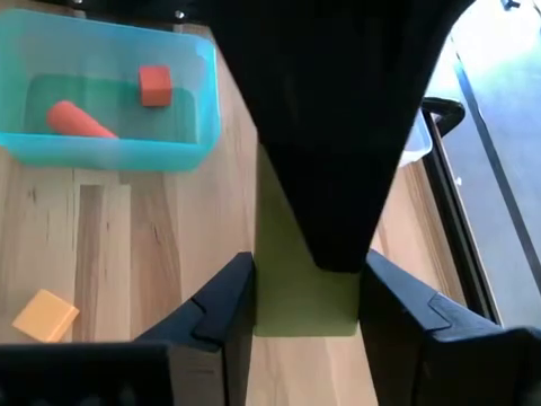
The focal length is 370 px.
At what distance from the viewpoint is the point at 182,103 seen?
40.6 cm

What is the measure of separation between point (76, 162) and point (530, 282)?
1.894m

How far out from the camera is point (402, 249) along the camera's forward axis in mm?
425

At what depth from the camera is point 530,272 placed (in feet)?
5.395

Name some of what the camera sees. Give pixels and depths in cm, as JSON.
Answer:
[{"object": "green tray", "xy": [92, 107], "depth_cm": 37.2}, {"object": "yellow-green bar", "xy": [307, 287], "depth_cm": 9.7}]

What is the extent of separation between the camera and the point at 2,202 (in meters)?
0.312

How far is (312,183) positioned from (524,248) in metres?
2.000

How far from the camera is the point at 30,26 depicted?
1.061 ft

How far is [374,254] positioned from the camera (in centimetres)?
10.2

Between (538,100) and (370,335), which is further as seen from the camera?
(538,100)

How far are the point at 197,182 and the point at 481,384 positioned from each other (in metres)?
0.348

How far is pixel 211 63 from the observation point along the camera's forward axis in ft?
1.184

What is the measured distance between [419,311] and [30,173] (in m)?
0.362

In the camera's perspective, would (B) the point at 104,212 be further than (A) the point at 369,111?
Yes

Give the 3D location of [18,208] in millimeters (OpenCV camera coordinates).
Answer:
(-220, 4, 315)

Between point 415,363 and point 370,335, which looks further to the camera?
point 370,335

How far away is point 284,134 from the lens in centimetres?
7.2

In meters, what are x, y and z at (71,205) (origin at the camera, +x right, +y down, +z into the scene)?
(-0.181, 0.003, 0.330)
